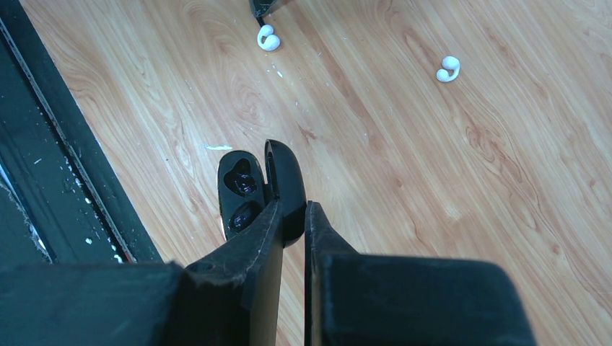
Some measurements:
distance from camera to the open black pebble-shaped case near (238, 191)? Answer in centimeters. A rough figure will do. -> 15 centimetres
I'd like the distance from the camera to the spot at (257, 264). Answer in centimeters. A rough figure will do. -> 8 centimetres
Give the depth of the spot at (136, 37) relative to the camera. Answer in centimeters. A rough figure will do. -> 35 centimetres
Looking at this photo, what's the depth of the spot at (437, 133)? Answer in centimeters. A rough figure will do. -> 34 centimetres
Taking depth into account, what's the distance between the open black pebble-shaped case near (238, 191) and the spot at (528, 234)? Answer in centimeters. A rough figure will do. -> 33 centimetres
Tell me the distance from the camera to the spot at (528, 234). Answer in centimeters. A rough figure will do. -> 33 centimetres
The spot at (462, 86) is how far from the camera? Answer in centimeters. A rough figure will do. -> 34 centimetres
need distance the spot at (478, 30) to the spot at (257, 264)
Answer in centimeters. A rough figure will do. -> 39 centimetres
